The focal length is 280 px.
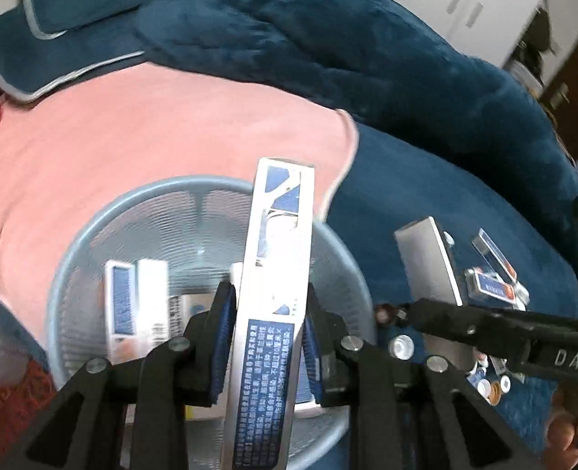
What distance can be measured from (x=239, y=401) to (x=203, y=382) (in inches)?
1.21

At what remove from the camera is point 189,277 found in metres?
0.275

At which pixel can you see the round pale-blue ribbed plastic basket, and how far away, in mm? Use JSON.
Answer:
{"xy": [87, 263], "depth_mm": 187}

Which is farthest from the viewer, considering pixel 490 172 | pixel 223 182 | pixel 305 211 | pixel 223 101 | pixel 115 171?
pixel 490 172

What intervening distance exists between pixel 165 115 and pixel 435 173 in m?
0.569

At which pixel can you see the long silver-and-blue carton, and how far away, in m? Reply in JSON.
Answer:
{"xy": [271, 327], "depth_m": 0.100}

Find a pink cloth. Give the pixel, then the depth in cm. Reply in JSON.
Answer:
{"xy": [133, 144], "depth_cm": 33.7}

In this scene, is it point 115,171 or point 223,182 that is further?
point 115,171

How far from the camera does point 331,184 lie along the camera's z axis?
42.0 cm

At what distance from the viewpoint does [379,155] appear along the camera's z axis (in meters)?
0.535

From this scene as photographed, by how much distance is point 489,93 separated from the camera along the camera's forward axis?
19.34 inches

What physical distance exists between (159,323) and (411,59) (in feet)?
2.147

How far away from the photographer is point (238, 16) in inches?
19.30

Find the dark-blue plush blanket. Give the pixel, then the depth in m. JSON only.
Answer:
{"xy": [431, 189], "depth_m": 0.530}

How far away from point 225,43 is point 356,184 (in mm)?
407

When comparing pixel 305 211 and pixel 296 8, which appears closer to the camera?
pixel 305 211

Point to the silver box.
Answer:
(429,268)

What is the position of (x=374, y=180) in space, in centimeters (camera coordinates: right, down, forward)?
(15.2, -9.5, 47.8)

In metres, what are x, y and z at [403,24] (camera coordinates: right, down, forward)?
(0.271, -0.468, 0.468)

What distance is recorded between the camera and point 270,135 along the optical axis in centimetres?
44.8

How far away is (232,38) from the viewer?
19.24 inches

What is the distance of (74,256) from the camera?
0.573ft
